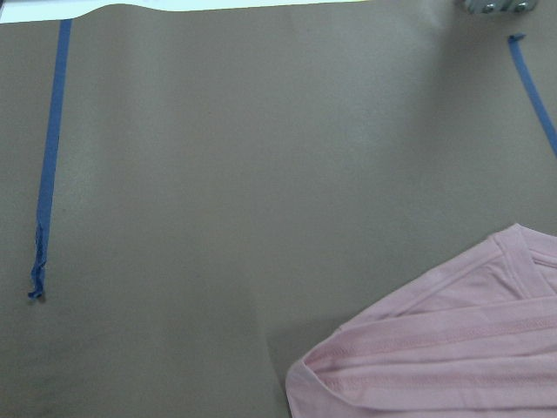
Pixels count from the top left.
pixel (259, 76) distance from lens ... 13.6 inches.
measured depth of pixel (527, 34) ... 14.8 inches.
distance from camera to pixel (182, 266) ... 10.9 inches.
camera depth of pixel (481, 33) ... 14.8 inches.
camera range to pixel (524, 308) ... 10.8 inches.
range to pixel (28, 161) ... 11.9 inches.
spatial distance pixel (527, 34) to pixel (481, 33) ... 1.8 inches.
